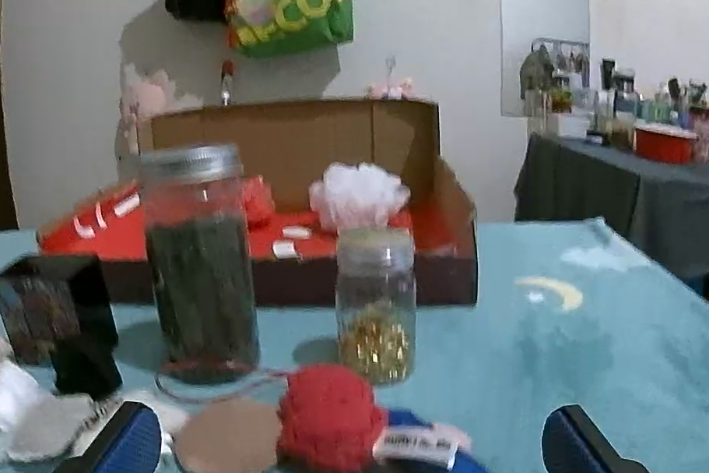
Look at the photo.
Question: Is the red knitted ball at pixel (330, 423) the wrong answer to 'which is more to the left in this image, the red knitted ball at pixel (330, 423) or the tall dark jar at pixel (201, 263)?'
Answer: yes

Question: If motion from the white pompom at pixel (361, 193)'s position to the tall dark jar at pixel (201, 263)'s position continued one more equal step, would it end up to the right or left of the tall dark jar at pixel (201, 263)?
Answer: left

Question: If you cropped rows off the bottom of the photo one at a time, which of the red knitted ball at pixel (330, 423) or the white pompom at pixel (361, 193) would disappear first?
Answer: the red knitted ball

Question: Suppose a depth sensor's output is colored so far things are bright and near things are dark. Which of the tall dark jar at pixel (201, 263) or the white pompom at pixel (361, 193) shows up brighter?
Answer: the white pompom

